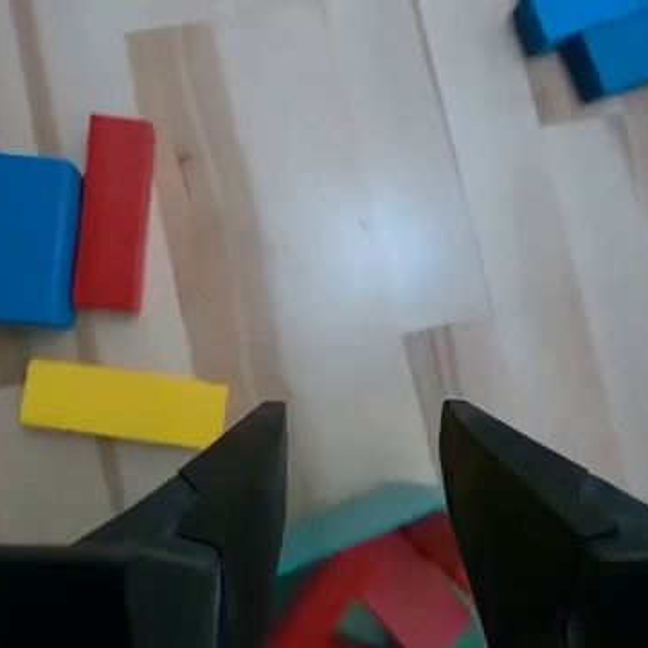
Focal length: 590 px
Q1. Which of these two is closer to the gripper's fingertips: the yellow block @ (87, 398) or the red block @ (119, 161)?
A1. yellow block

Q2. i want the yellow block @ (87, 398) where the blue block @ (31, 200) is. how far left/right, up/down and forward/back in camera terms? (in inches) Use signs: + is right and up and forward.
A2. [-0.6, 2.8, -0.4]

